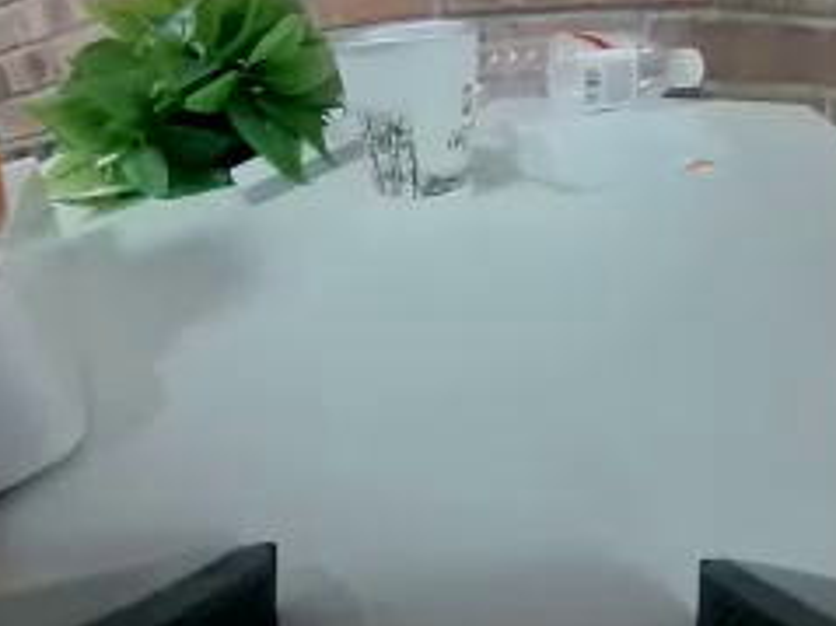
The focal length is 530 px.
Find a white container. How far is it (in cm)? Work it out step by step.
Position in the image: (407, 75)
Endpoints: (403, 27), (419, 194)
Apparent size = √((419 − 403)² + (194 − 27)²) = 168 px
Physical size ≈ 7.8 cm
Distance = focal length × physical size ÷ apparent size = 530 × 7.8 ÷ 168 = 24.6 cm
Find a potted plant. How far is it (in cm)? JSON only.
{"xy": [204, 75], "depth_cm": 27.0}
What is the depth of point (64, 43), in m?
0.43
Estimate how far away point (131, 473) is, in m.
0.14
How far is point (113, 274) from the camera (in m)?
0.23
